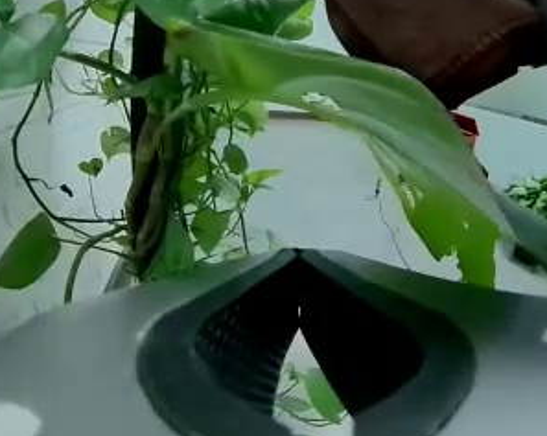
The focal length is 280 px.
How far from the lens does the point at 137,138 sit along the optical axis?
391mm

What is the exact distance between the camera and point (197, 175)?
44.1 cm

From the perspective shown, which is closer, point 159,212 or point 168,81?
point 168,81

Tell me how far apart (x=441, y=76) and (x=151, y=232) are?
44.6 cm

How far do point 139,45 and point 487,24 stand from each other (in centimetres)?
41.7

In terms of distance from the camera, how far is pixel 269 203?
210.8 cm

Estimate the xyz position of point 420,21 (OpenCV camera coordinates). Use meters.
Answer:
(0.052, -0.065, 0.071)

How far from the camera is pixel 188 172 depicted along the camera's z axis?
1.420 feet

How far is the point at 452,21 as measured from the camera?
0.07 m

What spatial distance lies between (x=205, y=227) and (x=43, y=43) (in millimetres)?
392

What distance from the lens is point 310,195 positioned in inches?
88.11

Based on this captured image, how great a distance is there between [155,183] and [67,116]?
0.47 meters

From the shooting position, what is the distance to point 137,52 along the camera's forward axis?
33.0 cm

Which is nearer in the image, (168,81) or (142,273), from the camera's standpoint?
(168,81)

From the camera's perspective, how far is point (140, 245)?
45.8cm

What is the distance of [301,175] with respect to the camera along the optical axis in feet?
8.15

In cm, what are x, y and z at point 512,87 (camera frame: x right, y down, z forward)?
(198.3, -91.5, 163.3)

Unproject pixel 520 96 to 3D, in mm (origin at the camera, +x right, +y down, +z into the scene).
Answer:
(2015, -821, 1612)

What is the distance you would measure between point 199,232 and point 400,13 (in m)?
0.46
